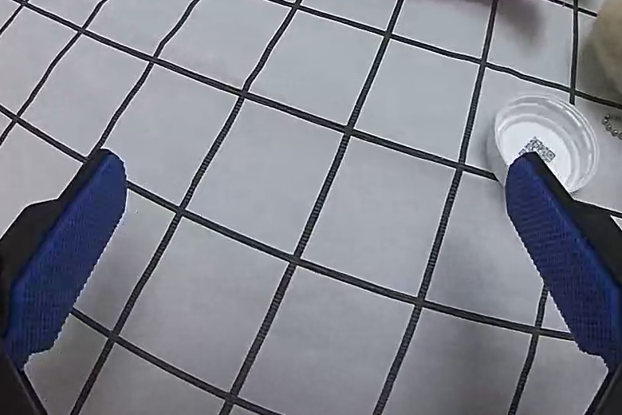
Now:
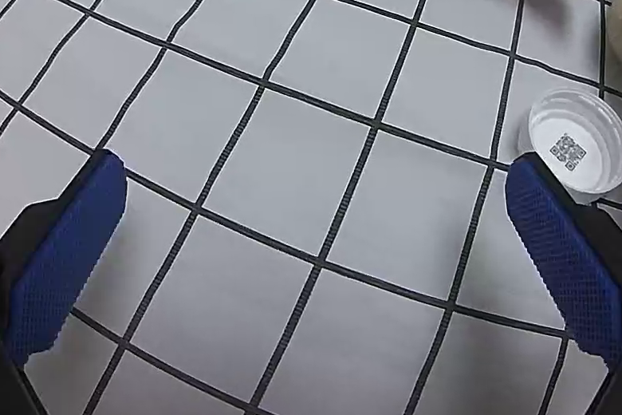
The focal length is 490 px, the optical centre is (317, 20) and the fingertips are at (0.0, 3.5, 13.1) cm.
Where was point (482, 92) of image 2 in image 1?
[453, 99]
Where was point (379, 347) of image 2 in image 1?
[349, 340]
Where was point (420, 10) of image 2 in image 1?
[393, 22]
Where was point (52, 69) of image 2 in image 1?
[47, 83]
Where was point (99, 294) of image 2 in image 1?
[91, 293]
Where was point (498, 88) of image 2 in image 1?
[469, 94]
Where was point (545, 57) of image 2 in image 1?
[516, 64]
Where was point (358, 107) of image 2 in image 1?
[332, 115]
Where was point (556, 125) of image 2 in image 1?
[526, 129]
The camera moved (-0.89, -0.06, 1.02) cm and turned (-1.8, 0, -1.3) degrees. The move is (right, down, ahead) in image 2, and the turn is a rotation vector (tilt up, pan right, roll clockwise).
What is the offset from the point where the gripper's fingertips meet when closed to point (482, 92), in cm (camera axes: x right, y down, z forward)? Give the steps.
In image 1: (453, 99)
Lens distortion: too large to triangulate
Depth ≈ 16.3 cm
Right of the camera ≈ 5.7 cm
Down from the camera ≈ 2.5 cm
Offset = (right, down, depth) - fingertips = (5.7, 2.5, 16.3) - (0.0, 3.5, 13.1) = (5.7, -1.0, 3.2) cm
Between the fingers? no
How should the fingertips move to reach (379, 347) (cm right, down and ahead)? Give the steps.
In image 1: (349, 340)
Lens distortion: too large to triangulate
Depth ≈ 11.1 cm
Right of the camera ≈ 1.7 cm
Down from the camera ≈ 8.9 cm
Offset = (right, down, depth) - fingertips = (1.7, 8.9, 11.1) - (0.0, 3.5, 13.1) = (1.7, 5.4, -2.0) cm
Between the fingers? no
